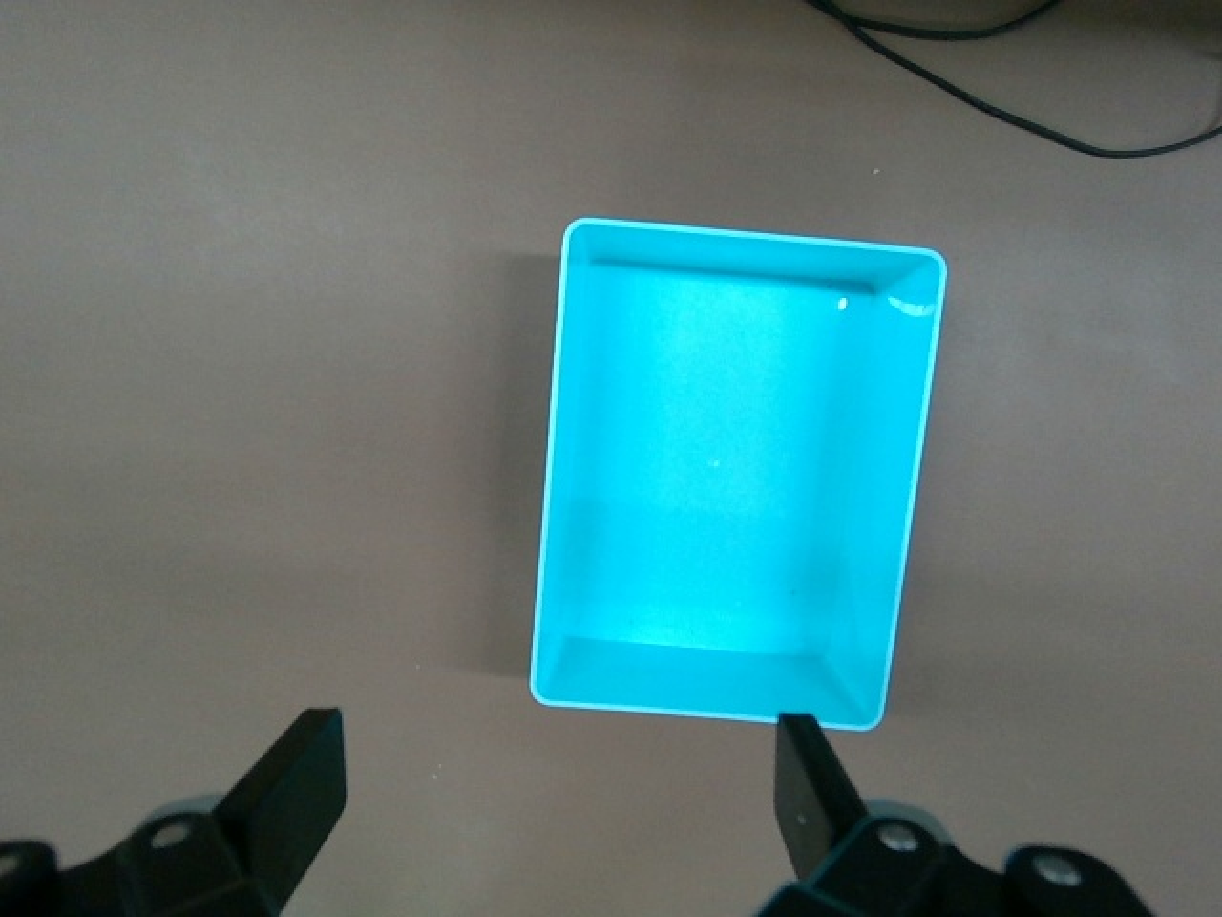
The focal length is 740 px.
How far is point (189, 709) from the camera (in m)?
0.61
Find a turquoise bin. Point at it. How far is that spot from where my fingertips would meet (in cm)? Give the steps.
Where the fingertips would meet: at (566, 730), depth ≈ 16.4 cm
Turquoise bin: at (745, 373), depth ≈ 56.7 cm
Forward = object depth - fingertip depth = 56.7 - 16.4 = 40.3 cm
Right of the fingertips ≈ 11.0 cm
Down from the fingertips ≈ -12.7 cm
Distance = sqrt(forward^2 + right^2 + down^2) = sqrt(40.3^2 + 11.0^2 + (-12.7)^2) = 43.7 cm
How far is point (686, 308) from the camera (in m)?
0.56
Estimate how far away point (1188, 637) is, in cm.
59.3
